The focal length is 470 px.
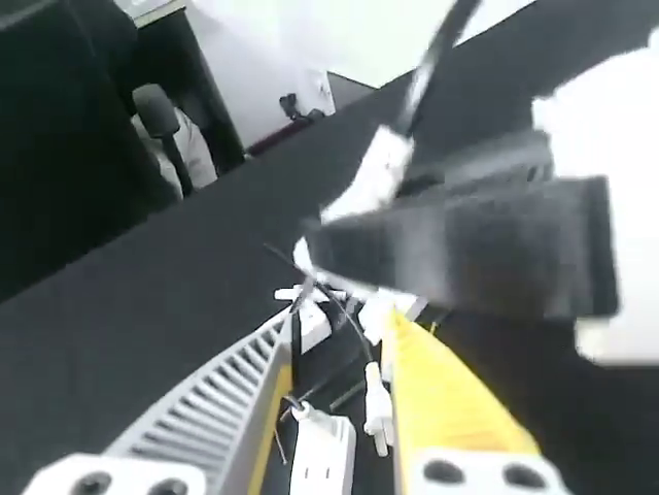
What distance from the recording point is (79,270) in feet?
1.547

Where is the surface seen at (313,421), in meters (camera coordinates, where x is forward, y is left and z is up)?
(0.262, 0.003, -0.100)

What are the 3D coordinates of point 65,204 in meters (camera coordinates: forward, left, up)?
(0.728, 0.391, 0.057)

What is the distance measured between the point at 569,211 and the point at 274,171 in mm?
427

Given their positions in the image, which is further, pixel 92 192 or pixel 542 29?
pixel 92 192

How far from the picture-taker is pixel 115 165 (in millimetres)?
749

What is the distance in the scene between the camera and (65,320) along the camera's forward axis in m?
0.425

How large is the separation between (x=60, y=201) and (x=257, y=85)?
2.682 ft

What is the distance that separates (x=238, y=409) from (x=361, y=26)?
1.061 meters

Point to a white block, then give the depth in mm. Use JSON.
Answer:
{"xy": [319, 454], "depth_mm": 255}

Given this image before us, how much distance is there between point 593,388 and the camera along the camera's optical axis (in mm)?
258

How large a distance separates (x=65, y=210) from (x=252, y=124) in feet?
2.686

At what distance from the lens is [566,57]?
48.8cm

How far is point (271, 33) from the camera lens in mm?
1319

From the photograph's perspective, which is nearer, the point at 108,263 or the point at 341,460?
the point at 341,460

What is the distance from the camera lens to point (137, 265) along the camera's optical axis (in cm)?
45.1

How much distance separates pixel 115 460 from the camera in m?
0.073
